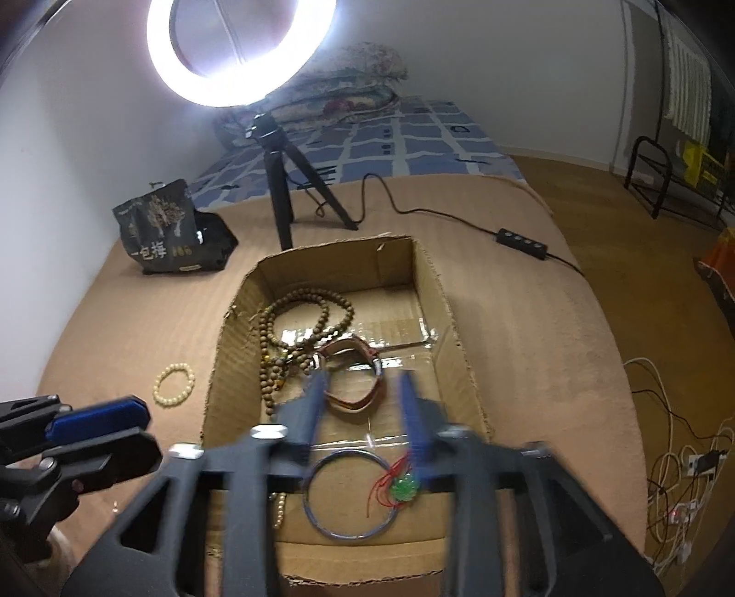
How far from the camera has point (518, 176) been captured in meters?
0.467

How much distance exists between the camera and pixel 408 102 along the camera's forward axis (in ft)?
3.676

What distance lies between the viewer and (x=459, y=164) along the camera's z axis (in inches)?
20.59

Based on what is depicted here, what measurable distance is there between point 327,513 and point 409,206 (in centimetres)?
40.2

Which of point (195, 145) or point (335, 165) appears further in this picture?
point (195, 145)

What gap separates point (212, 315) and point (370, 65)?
923 mm

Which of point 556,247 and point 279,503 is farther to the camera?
point 556,247

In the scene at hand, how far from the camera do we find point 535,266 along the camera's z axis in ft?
0.959

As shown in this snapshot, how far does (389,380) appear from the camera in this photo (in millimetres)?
228

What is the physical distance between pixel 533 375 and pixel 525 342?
0.116 ft

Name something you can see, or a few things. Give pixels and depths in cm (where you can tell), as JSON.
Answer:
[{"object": "leather watch", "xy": [354, 381], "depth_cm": 23.2}, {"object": "shallow cardboard box", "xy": [441, 299], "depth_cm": 20.3}, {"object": "black tripod", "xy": [285, 202], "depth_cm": 31.6}, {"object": "cream bead bracelet", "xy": [175, 384]}, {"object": "red-corded green charm", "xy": [404, 487], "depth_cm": 16.3}, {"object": "power strip", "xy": [692, 463]}]

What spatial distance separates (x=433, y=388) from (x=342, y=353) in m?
0.086

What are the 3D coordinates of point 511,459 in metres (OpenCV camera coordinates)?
(0.042, 0.043, 0.062)

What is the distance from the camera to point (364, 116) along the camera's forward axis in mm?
886

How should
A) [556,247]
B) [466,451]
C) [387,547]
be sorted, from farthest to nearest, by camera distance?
1. [556,247]
2. [387,547]
3. [466,451]

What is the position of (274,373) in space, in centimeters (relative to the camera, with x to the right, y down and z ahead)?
(-7.5, 5.9, 23.0)

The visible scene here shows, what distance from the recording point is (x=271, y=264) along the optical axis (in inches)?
10.60

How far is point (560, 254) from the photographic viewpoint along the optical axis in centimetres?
30.2
